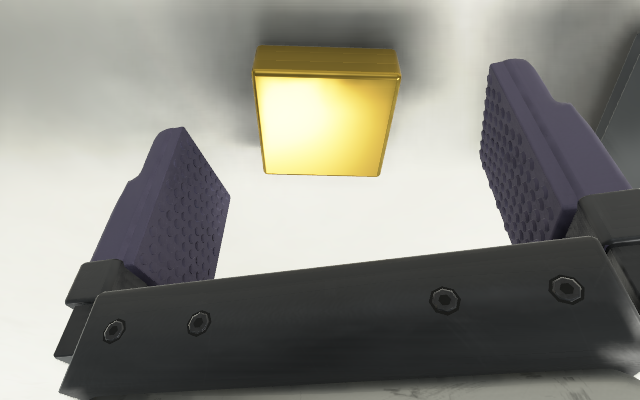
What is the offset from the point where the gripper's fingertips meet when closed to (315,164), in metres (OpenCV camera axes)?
(-0.008, 0.005, 0.026)

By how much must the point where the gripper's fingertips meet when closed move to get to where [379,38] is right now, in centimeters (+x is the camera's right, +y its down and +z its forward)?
(1.5, -3.6, 0.3)

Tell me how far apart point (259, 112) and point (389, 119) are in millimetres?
47

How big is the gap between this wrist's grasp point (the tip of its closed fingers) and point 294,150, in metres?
0.03

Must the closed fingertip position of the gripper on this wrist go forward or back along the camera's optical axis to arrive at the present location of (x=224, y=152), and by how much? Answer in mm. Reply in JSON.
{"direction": "forward", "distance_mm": 46}

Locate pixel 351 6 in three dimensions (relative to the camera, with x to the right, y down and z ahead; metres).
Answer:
(0.010, -0.063, 0.124)

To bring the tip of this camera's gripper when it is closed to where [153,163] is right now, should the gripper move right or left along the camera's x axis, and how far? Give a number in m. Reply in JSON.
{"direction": "left", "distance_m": 0.056}

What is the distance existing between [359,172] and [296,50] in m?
0.06

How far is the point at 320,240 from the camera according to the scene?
0.762ft

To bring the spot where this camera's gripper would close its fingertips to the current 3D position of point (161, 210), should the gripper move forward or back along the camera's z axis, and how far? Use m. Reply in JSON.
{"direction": "back", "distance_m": 0.024}

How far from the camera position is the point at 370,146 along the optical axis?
0.484 ft

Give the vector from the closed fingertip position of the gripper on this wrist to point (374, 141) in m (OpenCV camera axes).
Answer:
(0.015, -0.002, 0.016)

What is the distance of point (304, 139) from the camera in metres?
0.14

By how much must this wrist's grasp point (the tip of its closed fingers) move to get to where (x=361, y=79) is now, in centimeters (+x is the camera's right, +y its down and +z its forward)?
(0.8, -2.0, -0.5)

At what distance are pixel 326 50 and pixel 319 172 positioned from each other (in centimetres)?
4.9

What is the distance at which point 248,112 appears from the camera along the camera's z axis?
15.8 centimetres

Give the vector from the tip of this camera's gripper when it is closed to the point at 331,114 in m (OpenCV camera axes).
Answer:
(-0.002, -0.011, 0.006)

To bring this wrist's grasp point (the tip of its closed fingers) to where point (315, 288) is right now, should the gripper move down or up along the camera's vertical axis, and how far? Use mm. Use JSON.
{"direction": "down", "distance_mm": 36}

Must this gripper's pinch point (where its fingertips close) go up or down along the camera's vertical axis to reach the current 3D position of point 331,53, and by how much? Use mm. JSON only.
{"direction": "up", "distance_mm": 30}

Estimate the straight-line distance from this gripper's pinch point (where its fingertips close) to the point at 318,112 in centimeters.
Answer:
1.4
